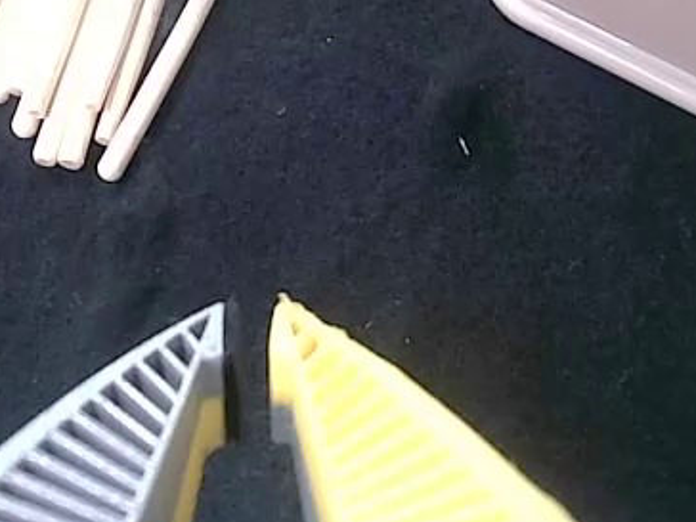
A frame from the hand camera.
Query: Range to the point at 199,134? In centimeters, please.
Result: 19
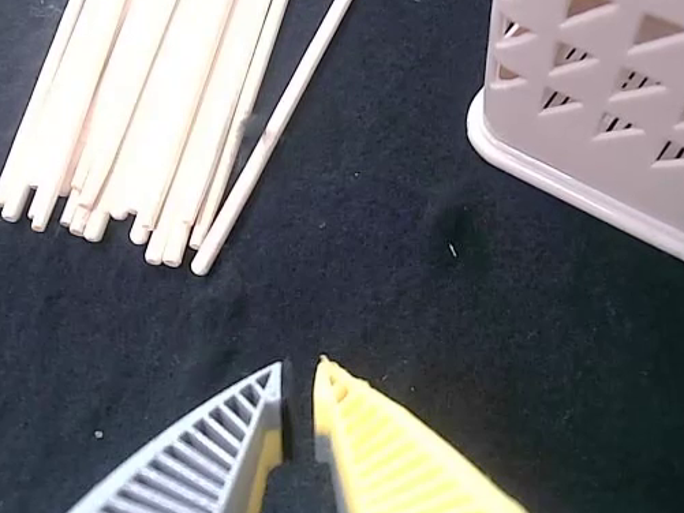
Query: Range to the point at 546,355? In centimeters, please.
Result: 17
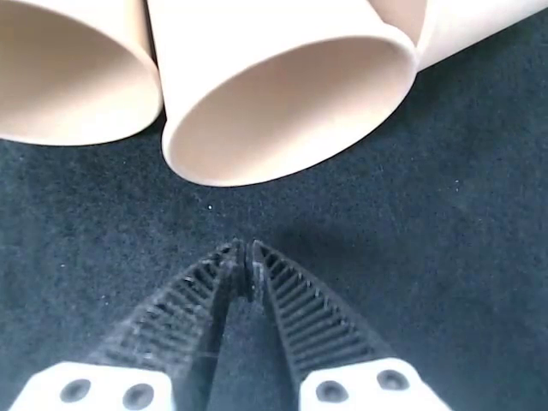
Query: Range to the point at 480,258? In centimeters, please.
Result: 15
